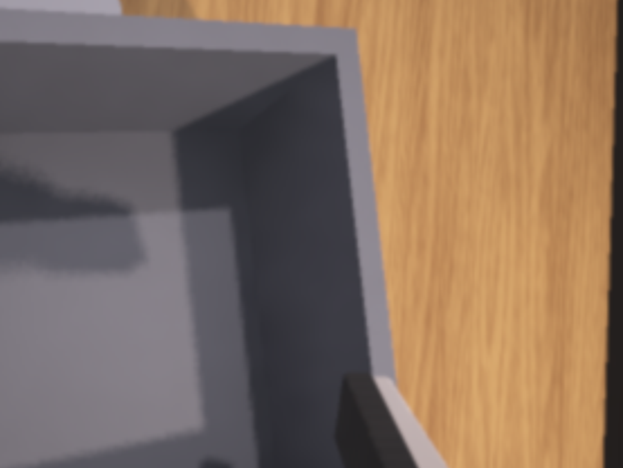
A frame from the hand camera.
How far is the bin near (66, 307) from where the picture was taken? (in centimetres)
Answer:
16.0 centimetres
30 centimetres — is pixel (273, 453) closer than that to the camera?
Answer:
Yes
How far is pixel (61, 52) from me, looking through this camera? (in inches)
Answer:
4.3 inches
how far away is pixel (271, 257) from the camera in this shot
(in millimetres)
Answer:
183 millimetres
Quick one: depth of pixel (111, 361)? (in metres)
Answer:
0.166 metres
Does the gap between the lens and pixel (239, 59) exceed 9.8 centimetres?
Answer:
Yes
